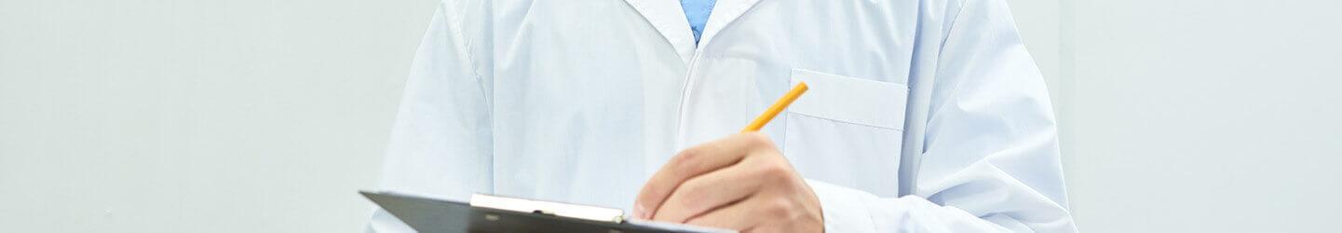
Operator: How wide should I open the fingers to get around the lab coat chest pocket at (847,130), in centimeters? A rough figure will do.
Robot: 12 centimeters
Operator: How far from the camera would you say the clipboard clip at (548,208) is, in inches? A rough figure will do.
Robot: 57 inches
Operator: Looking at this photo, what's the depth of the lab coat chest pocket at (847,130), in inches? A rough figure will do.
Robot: 78 inches
